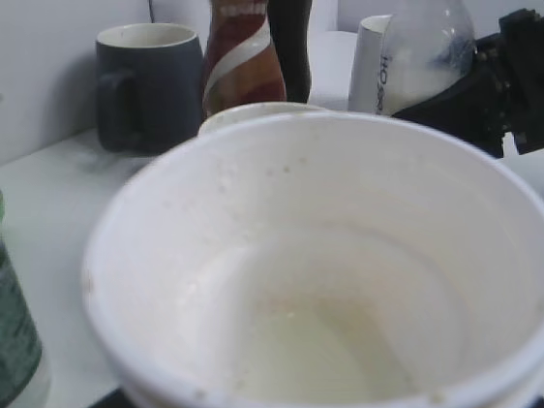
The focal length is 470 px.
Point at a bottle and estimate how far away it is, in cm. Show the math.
Pixel: (429, 41)
Endpoints: (380, 57), (472, 57)
Apparent size = 472 - 380 = 92 px
True size ~ 5.4 cm
Depth = focal length * true size / apparent size = 470 * 5.4 / 92 = 27.6 cm
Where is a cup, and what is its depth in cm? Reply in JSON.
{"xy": [149, 63], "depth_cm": 35.4}
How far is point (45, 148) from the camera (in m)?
0.398
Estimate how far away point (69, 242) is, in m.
0.288
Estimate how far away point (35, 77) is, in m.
0.378
